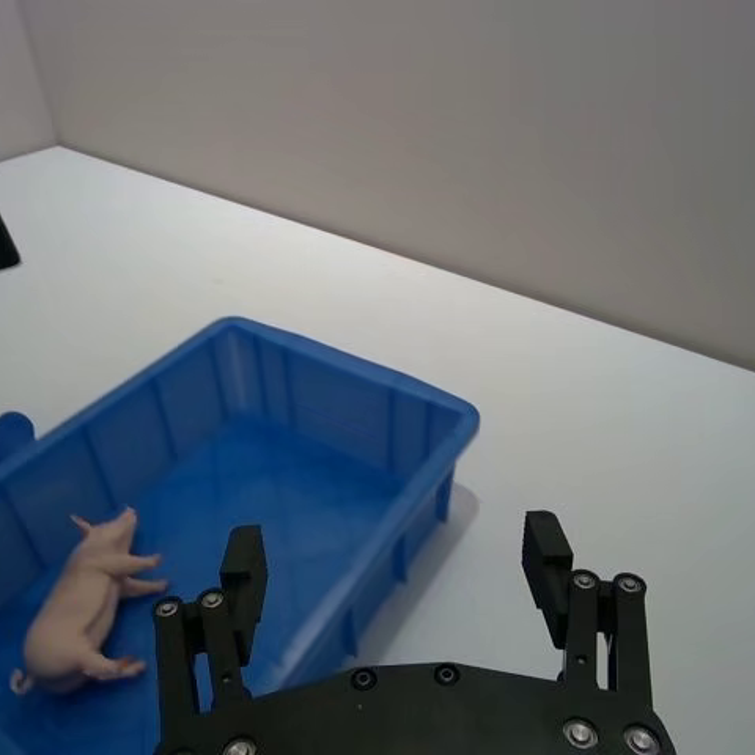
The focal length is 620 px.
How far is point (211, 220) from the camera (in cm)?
67.3
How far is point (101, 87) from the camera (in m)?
0.747
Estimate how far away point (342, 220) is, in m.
0.644
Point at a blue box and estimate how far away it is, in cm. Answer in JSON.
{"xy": [269, 428], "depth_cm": 40.9}
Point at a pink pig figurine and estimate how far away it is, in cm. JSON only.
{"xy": [66, 636], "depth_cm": 26.1}
